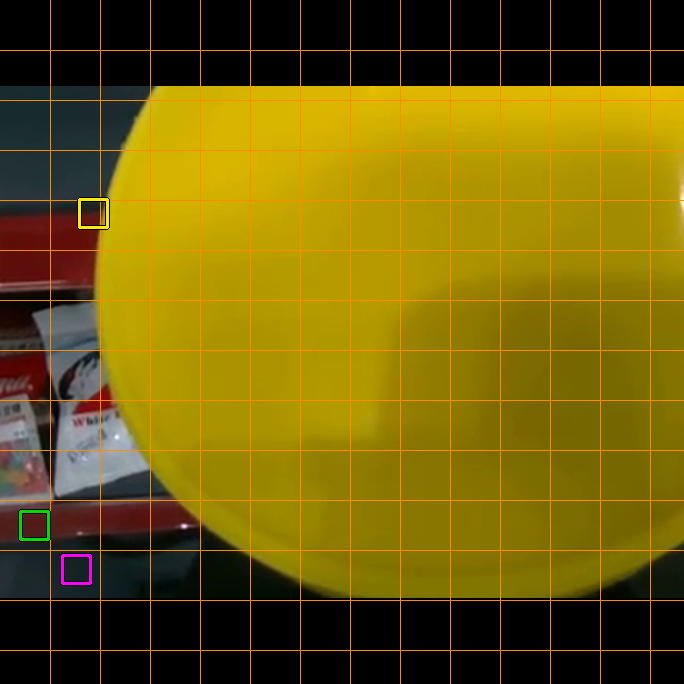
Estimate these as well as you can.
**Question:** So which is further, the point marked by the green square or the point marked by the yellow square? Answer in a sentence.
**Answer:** I'd go with the point marked by the green square.

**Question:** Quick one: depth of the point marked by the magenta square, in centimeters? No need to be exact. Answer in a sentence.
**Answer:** The point marked by the magenta square sits about 105 centimeters away.

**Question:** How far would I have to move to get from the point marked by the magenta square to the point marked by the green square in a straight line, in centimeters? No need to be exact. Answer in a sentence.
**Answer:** I get 40 centimeters.

